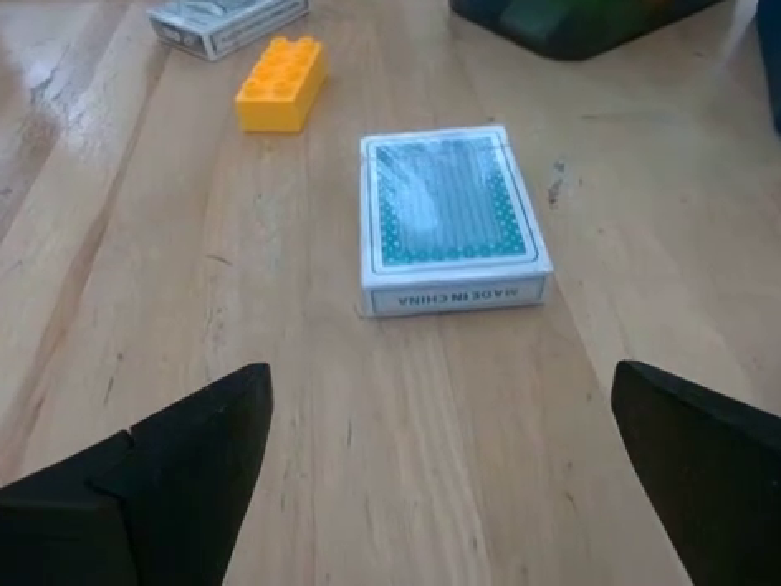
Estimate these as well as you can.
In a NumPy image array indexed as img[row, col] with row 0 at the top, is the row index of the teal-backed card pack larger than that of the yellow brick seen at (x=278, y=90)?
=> yes
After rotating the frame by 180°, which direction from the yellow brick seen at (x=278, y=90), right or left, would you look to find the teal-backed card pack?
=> left
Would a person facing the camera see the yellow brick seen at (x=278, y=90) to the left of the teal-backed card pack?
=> no
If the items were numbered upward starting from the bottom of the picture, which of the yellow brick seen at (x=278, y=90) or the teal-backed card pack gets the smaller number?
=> the teal-backed card pack
